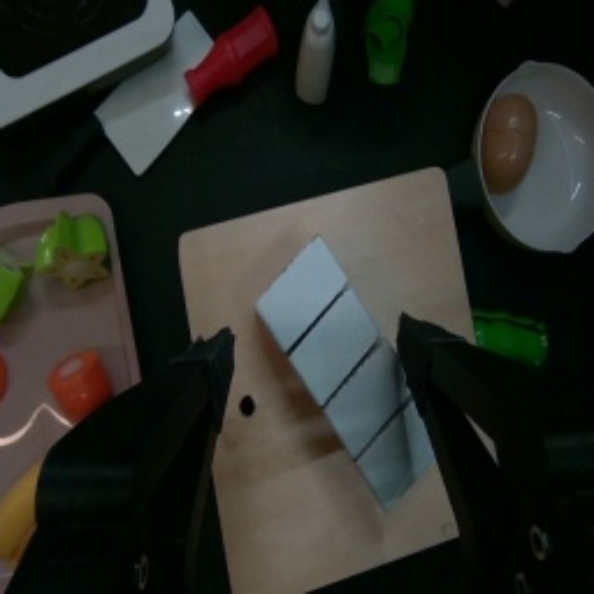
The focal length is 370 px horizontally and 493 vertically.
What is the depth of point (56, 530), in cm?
7.0
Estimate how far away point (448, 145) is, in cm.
32.9
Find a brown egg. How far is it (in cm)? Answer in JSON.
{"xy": [511, 131], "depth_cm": 29.9}
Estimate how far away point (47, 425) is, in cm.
28.3
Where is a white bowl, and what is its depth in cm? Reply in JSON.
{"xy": [551, 209], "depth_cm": 33.2}
